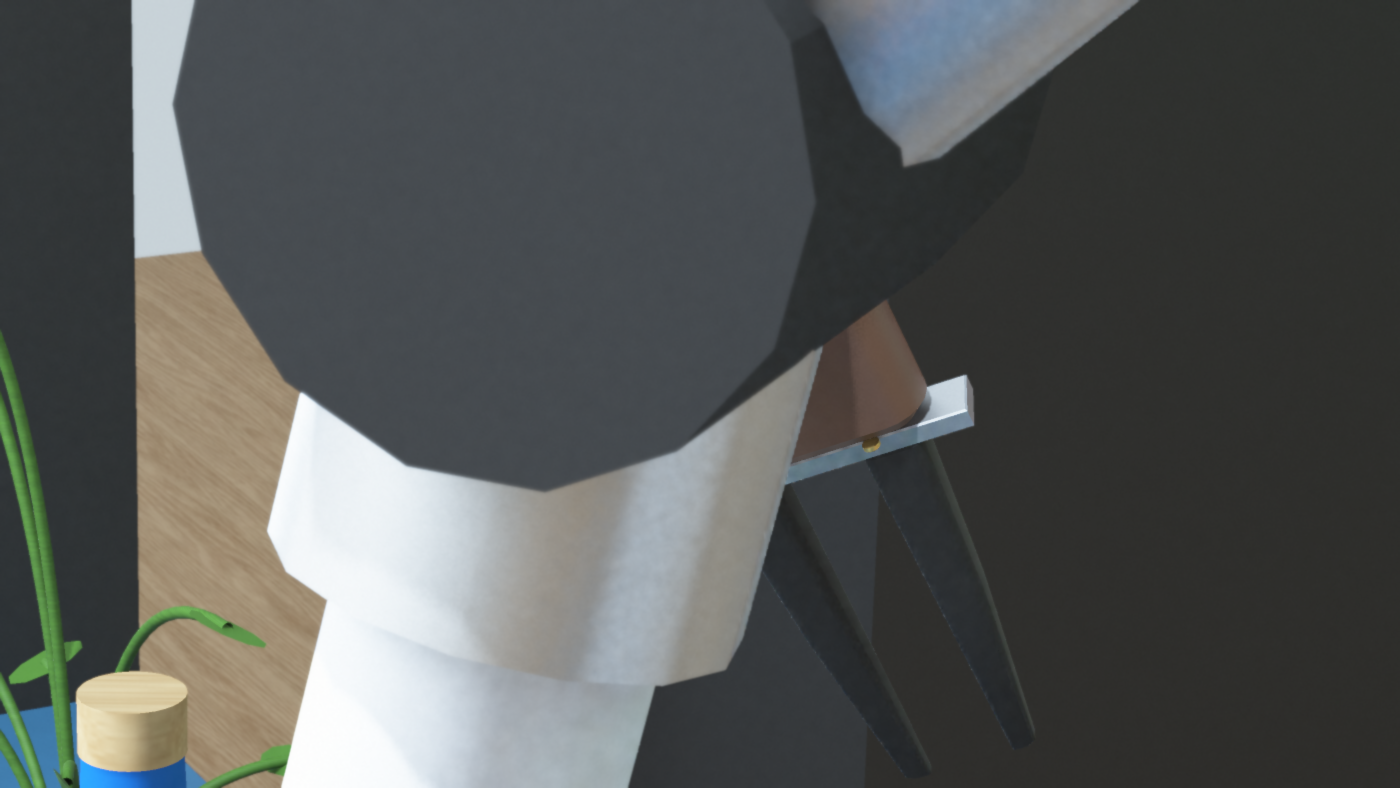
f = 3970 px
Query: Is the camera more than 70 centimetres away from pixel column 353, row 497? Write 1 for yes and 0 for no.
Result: 0
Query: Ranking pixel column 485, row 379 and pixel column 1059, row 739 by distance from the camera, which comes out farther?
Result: pixel column 1059, row 739
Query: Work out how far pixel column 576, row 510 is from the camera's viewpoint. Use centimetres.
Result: about 48.3 centimetres
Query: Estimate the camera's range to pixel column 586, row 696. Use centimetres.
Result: about 50.3 centimetres
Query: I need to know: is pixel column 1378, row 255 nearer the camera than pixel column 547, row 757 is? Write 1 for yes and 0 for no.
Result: 0
